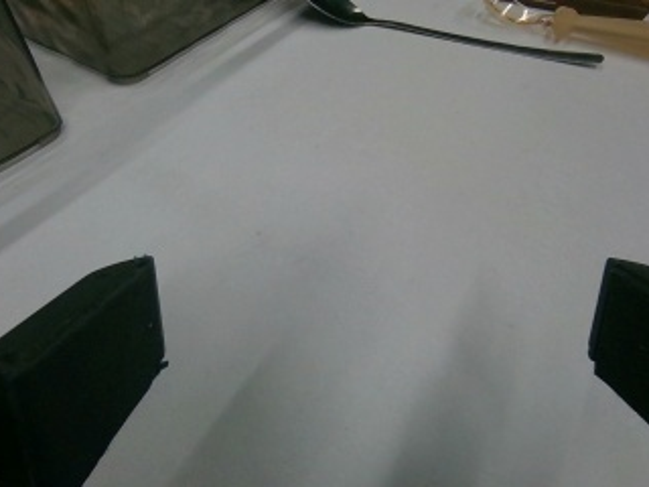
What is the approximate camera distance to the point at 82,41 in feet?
0.637

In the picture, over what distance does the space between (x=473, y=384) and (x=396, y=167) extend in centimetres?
9.3

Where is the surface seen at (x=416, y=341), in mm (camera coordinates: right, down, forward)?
(29, 31, 137)

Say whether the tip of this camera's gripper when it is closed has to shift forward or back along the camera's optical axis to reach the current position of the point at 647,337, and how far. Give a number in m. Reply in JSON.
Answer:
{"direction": "back", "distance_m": 0.046}

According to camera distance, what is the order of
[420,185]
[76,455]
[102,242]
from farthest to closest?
[420,185], [102,242], [76,455]

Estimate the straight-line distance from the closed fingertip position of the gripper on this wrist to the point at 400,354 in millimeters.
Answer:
35

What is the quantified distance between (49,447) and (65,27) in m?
0.198

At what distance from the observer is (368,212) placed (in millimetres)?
168

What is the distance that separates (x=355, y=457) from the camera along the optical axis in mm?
115

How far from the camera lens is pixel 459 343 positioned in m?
0.137

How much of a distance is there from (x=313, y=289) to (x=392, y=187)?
5.8 cm

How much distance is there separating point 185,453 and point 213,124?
13.2cm

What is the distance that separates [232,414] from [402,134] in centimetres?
13.7

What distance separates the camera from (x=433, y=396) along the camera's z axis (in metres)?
0.126

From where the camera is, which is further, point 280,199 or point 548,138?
point 548,138

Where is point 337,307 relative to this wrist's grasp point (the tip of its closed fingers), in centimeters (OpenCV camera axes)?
(-0.8, 1.3, 2.9)

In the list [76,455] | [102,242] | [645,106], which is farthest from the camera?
[645,106]

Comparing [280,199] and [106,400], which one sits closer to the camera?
[106,400]

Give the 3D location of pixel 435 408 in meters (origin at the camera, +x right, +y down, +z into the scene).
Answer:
(0.032, 0.047, 0.124)

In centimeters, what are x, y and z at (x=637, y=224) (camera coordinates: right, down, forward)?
(12.7, -0.8, 17.4)

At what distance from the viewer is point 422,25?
0.260m

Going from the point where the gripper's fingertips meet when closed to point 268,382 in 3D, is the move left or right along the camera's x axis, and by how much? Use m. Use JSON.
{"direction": "left", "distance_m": 0.029}

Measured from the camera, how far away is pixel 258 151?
0.184 meters

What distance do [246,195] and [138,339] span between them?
0.097 meters

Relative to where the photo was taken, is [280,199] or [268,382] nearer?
[268,382]

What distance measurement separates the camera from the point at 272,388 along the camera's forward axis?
12.5 centimetres

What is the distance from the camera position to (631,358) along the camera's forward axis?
0.231 feet
